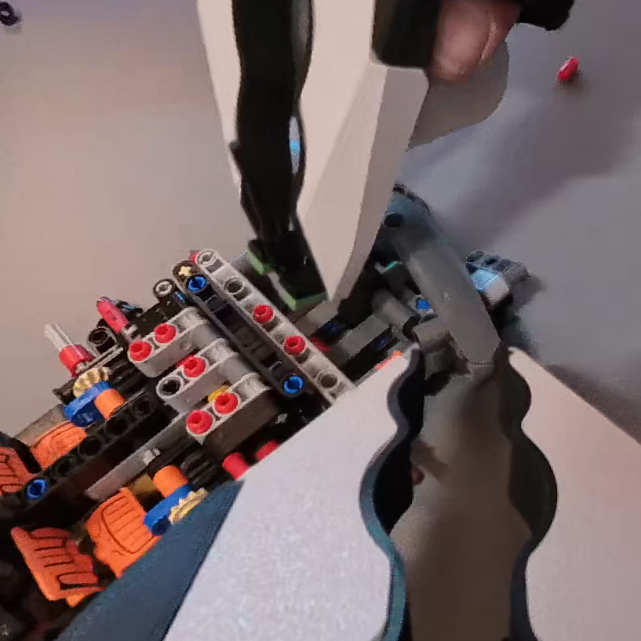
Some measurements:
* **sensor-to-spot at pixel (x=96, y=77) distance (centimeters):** 34.5
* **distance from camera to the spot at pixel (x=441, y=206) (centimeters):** 24.3
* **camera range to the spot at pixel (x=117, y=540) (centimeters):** 17.2
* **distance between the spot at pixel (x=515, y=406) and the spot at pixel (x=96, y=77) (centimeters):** 29.4
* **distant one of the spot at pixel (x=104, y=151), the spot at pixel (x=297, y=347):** spot at pixel (x=104, y=151)
